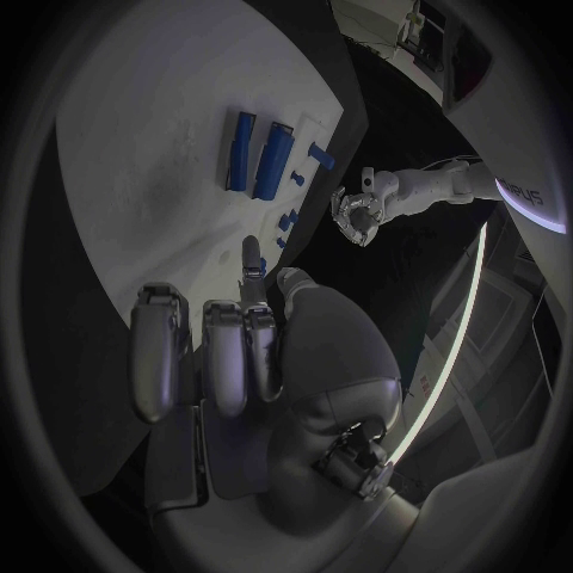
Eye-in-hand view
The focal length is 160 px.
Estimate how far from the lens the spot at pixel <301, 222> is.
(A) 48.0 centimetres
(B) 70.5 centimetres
(A) 48.0 centimetres

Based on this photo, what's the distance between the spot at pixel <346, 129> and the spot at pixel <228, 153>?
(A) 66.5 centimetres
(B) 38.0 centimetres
(B) 38.0 centimetres

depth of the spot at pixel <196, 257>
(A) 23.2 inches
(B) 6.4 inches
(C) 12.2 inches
(B) 6.4 inches

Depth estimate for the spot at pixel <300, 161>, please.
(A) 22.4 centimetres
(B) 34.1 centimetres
(A) 22.4 centimetres

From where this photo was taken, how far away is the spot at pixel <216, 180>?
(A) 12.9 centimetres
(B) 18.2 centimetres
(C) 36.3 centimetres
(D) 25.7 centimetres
(A) 12.9 centimetres

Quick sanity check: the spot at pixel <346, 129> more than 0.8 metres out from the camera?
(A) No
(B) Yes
(A) No

